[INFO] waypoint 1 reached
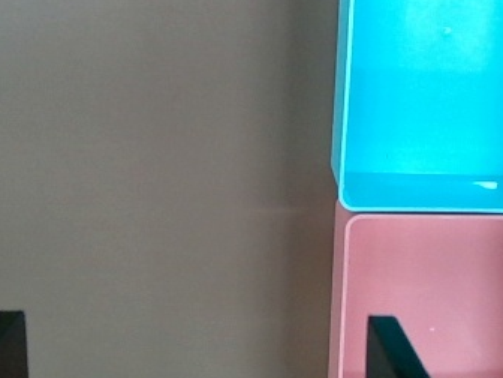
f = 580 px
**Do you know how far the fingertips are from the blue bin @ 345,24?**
approx. 16 inches

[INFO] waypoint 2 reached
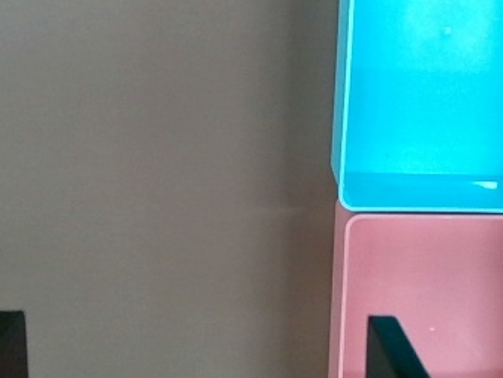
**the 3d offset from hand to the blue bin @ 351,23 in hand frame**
4 inches to the right / 4 inches up / 14 inches forward

